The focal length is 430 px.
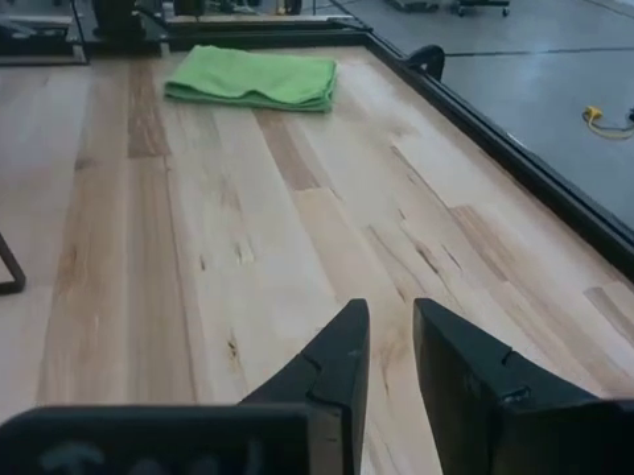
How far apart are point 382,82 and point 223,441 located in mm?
610

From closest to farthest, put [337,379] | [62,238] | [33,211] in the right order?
[337,379], [62,238], [33,211]

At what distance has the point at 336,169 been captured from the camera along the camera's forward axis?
0.415m

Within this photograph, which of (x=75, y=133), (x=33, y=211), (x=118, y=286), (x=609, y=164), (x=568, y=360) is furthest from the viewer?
(x=609, y=164)

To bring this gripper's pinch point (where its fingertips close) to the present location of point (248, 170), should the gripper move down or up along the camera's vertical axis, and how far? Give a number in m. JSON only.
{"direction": "up", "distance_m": 0.081}

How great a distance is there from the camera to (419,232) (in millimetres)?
350

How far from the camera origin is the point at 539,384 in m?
0.060

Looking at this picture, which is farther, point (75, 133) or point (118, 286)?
point (75, 133)

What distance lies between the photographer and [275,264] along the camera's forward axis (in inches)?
12.43

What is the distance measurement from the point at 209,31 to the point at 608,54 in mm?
4164

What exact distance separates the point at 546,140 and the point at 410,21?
7.148 feet

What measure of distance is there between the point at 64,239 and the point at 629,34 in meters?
5.250

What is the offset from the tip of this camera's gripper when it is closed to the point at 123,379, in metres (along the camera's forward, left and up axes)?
(0.136, 0.125, -0.059)

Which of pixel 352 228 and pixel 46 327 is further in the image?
pixel 352 228

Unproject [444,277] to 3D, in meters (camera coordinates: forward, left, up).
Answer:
(0.311, -0.095, -0.030)

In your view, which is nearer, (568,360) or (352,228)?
(568,360)

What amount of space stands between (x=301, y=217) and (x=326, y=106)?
0.204 m

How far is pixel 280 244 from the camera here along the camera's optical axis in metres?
0.332

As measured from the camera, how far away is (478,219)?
0.366m

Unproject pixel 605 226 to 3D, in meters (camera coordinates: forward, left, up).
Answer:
(0.341, -0.242, 0.009)

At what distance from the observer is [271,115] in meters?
0.496

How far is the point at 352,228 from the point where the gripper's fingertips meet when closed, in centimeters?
24.3

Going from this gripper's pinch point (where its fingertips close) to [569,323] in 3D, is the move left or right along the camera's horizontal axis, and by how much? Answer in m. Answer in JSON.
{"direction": "right", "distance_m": 0.156}

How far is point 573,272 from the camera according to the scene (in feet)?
1.053

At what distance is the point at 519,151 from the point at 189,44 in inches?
19.09

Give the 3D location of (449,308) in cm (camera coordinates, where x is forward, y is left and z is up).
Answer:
(29.1, -9.2, -4.9)

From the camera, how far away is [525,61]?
331.5 cm
